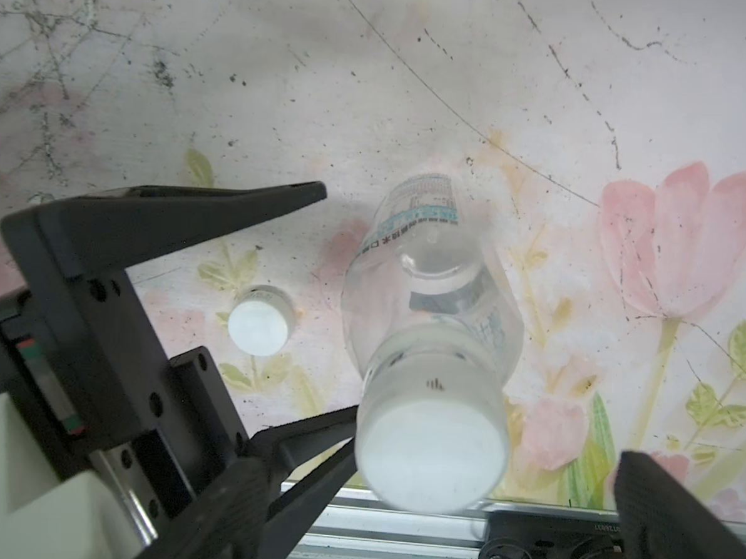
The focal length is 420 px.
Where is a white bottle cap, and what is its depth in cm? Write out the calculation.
Location: (260, 319)
Opposite edges: (241, 349), (282, 295)
Apparent size = √((282 - 241)² + (349 - 295)²) = 68 px
Actual size ≈ 4.4 cm
Depth = focal length · actual size / apparent size = 420 · 4.4 / 68 = 27.2 cm
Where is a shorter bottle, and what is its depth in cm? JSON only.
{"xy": [452, 415], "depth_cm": 10.2}
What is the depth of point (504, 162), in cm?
25.7
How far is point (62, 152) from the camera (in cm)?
25.0
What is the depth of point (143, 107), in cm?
24.4
